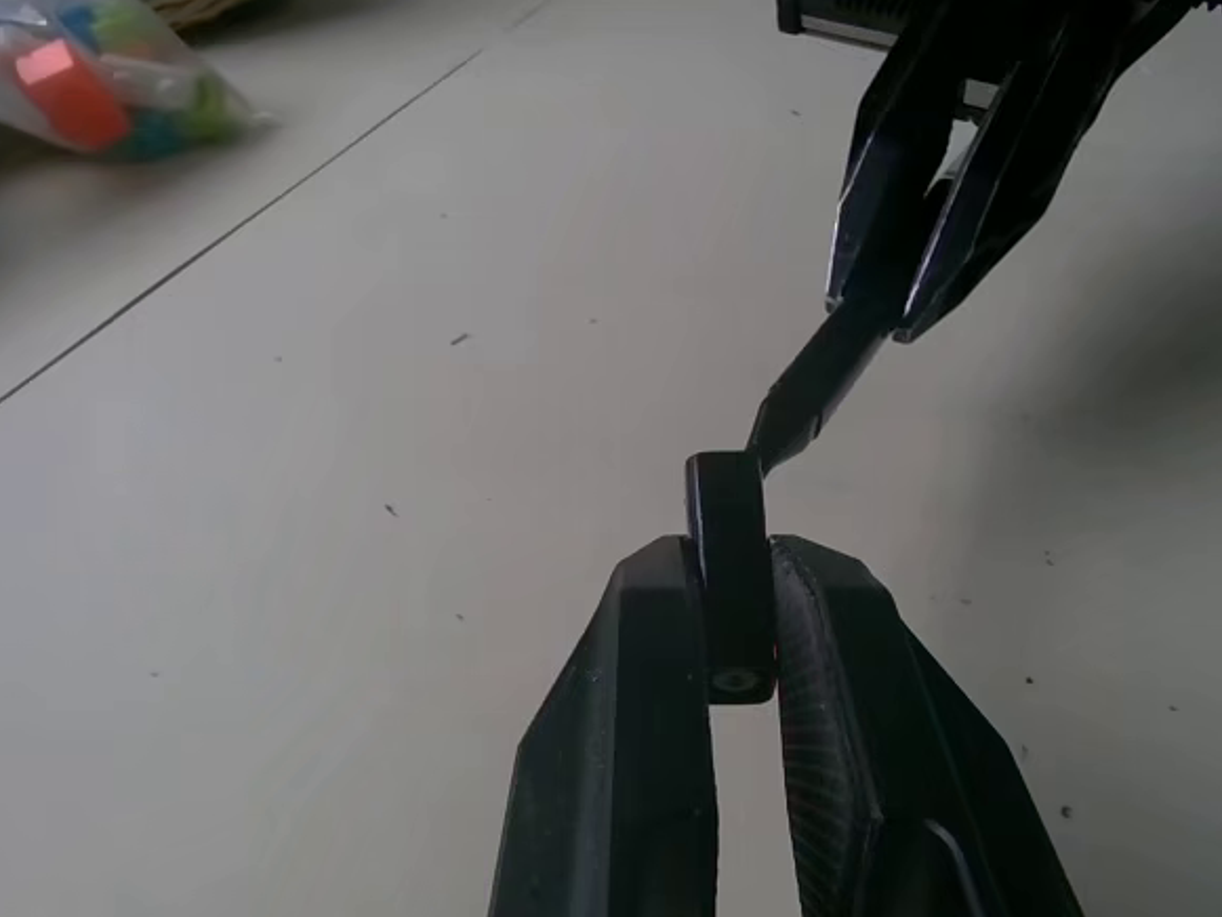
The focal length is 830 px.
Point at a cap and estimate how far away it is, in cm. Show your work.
Position in the image: (730, 564)
Endpoints: (719, 453), (748, 703)
Size in the image = √((748 − 719)² + (703 − 453)²) = 252 px
Actual size ≈ 3.1 cm
Distance from the camera = focal length × actual size ÷ size in the image = 830 × 3.1 ÷ 252 = 10.2 cm
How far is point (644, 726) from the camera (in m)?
0.065
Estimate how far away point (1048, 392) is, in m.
0.172
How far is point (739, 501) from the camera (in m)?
0.100
